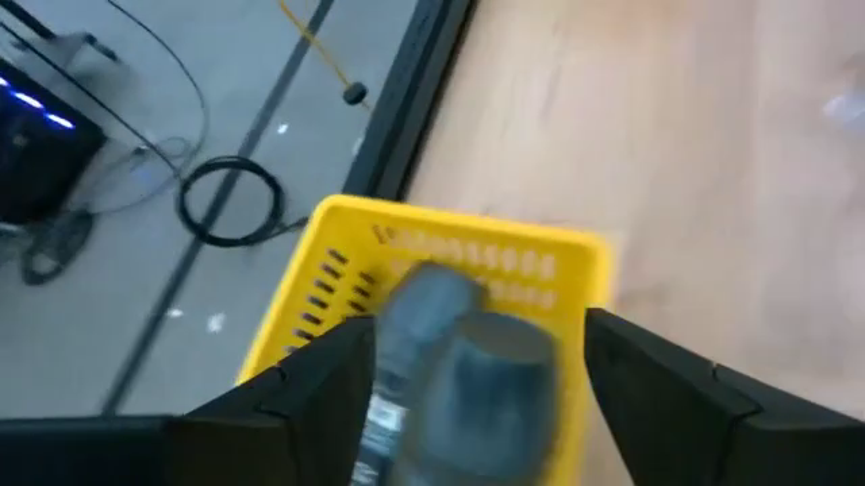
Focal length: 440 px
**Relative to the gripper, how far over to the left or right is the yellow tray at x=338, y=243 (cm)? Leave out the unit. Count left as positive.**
4.9

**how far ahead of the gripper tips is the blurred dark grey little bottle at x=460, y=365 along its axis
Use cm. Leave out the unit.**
0.7

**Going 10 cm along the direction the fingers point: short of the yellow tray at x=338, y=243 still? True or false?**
false

